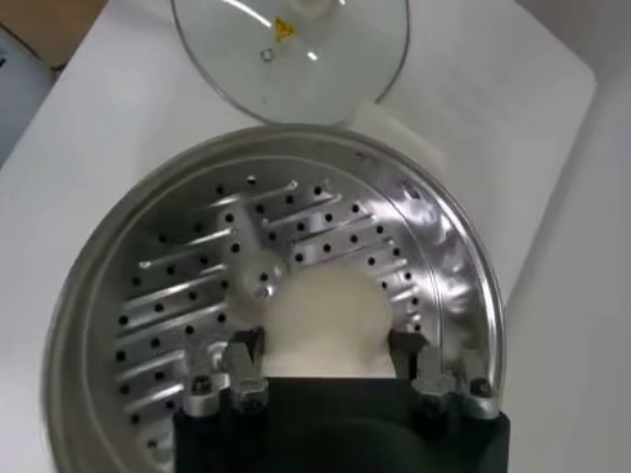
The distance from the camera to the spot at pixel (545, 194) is 0.60 meters.
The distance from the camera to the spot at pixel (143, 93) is 0.43 meters.
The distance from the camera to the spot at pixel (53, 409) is 0.22 meters.
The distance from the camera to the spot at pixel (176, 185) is 0.30 meters.
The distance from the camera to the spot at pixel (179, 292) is 0.30 meters.
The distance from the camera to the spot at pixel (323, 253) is 0.34 meters.
